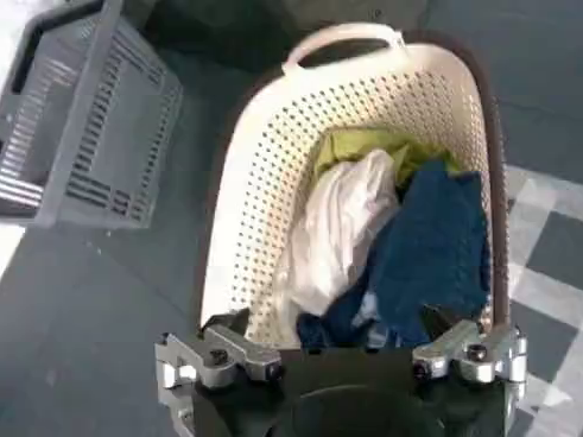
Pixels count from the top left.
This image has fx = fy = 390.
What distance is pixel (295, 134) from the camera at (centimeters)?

Around 48.7cm.

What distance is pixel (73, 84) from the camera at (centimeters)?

Around 77.3cm.

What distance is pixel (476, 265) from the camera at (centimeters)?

Around 38.5cm.

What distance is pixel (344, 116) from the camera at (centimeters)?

Around 46.6cm.

